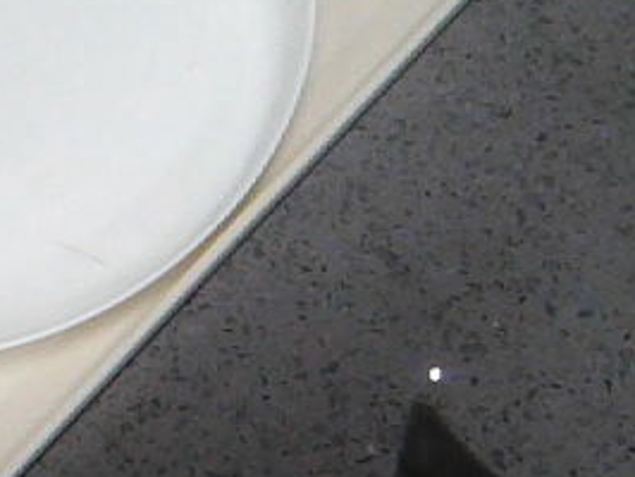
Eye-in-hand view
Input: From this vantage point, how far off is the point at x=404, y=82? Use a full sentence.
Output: The point at x=404, y=82 is at a depth of 30 centimetres.
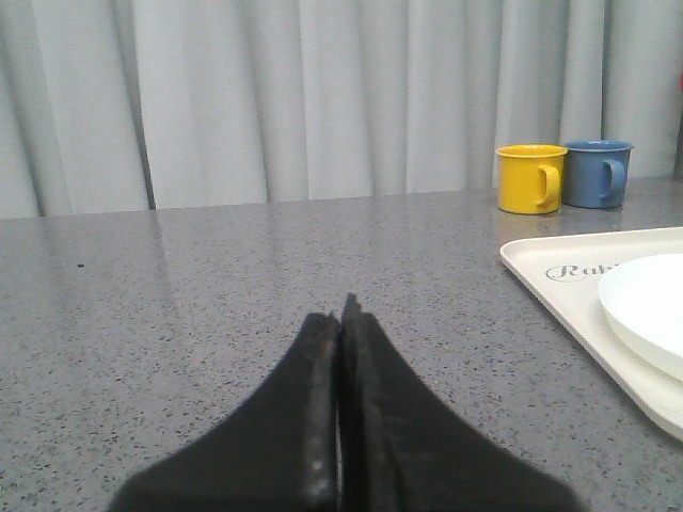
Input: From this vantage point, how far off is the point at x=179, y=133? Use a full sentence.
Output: The point at x=179, y=133 is at a depth of 68 centimetres.
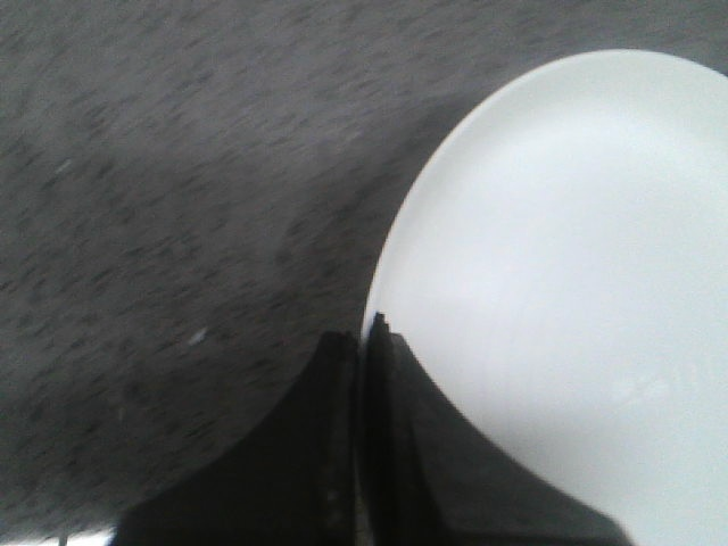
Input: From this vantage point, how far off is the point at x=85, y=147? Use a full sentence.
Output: The point at x=85, y=147 is at a depth of 17 centimetres.
